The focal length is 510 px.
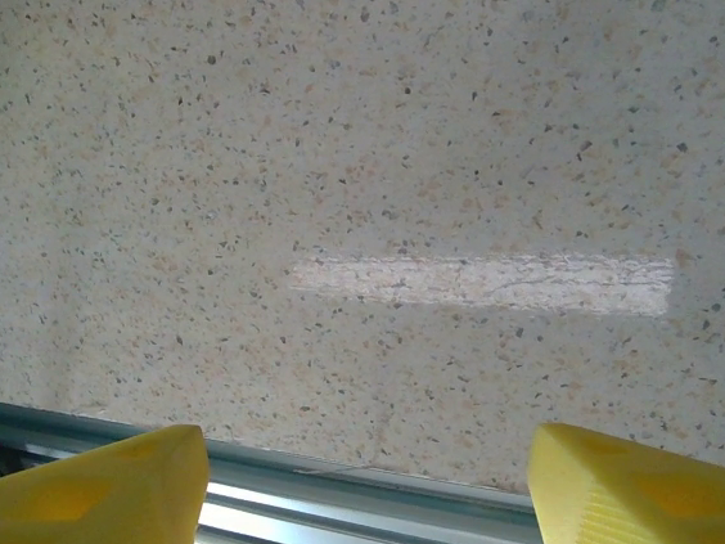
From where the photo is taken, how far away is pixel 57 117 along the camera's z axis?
224mm

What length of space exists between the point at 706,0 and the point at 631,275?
8.0cm

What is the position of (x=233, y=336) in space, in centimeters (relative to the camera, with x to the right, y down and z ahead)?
(-6.1, 3.1, 24.0)

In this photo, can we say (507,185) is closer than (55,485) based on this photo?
No

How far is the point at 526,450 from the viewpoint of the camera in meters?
0.207

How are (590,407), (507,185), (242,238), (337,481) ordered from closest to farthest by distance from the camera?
(507,185), (590,407), (242,238), (337,481)

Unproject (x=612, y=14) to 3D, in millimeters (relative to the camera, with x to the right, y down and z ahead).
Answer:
(70, -72, 138)

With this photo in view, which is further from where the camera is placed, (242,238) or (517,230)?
(242,238)

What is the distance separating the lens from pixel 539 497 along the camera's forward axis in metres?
0.090

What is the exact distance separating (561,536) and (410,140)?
12.7cm

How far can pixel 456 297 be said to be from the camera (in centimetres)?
19.0

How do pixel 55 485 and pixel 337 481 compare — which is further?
pixel 337 481

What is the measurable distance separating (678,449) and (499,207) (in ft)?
0.363

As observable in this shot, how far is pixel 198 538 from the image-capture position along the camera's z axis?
323 millimetres

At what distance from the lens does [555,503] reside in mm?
83

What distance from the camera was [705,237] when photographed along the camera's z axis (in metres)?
0.152

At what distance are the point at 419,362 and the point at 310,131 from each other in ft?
0.331

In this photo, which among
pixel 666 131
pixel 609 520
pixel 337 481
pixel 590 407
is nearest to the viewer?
pixel 609 520

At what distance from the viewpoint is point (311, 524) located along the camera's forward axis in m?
0.280

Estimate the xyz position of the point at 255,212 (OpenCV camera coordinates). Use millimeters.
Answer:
(-44, -24, 207)

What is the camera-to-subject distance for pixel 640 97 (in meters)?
0.144

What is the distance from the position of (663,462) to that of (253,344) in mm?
189

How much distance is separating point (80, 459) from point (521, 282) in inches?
5.72
